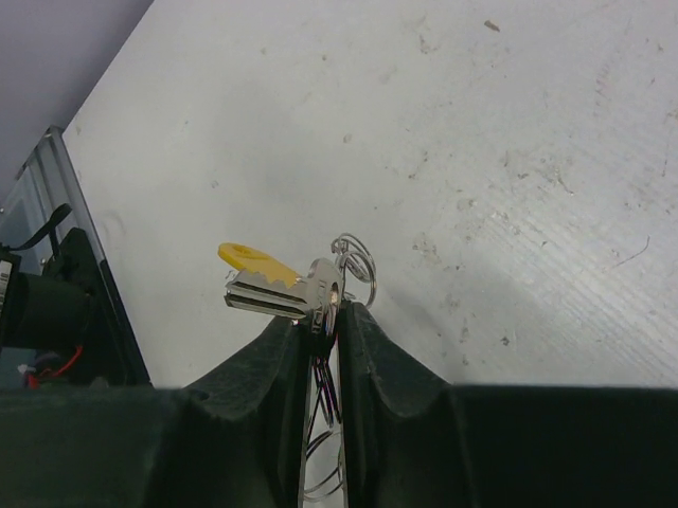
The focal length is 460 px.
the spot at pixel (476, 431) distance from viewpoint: 0.032 m
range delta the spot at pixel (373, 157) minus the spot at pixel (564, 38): 0.049 m
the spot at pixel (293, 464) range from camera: 0.101 m
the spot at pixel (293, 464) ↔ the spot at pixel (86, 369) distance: 0.360 m
